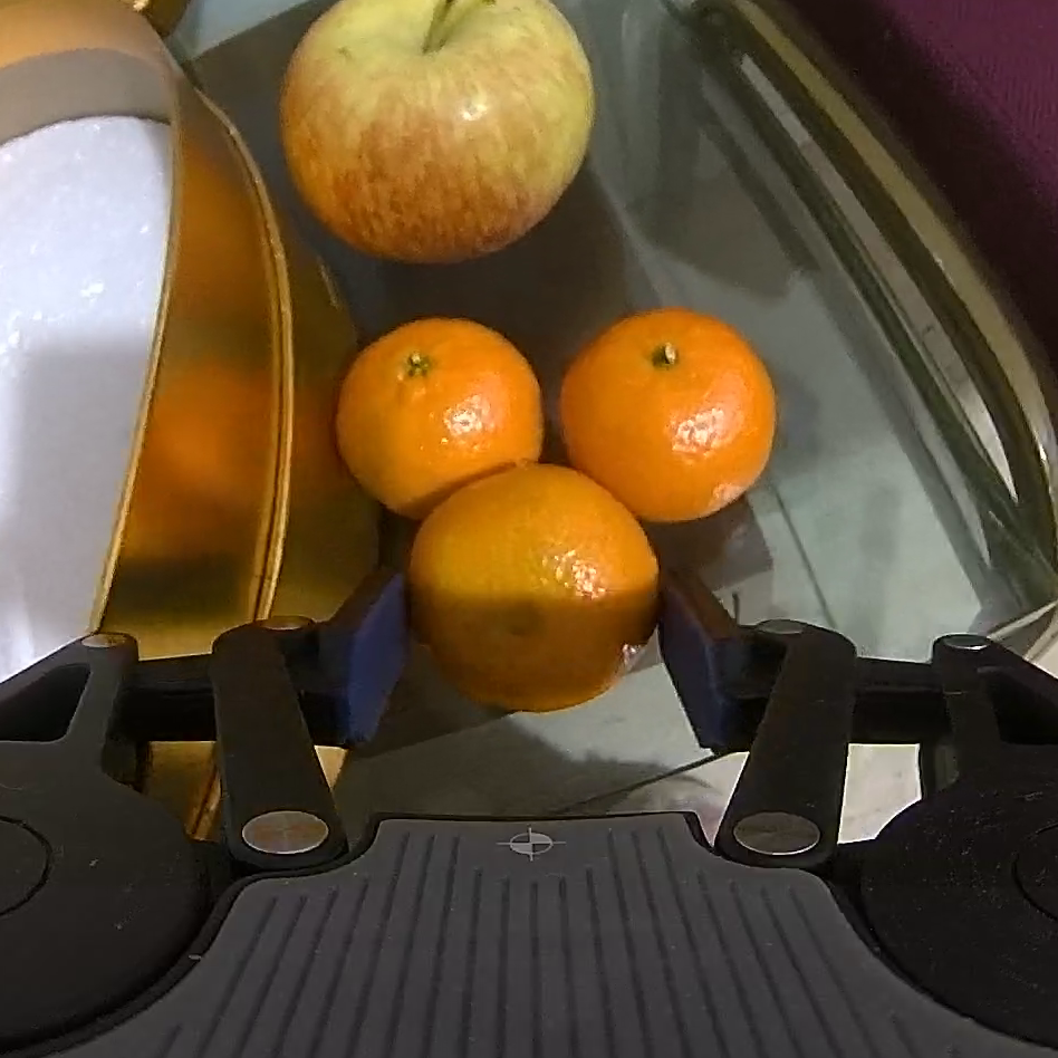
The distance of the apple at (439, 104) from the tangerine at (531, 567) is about 0.10 metres.
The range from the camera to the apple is 0.17 metres.
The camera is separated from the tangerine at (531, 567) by 0.12 metres.
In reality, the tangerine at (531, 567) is 0.04 metres wide.
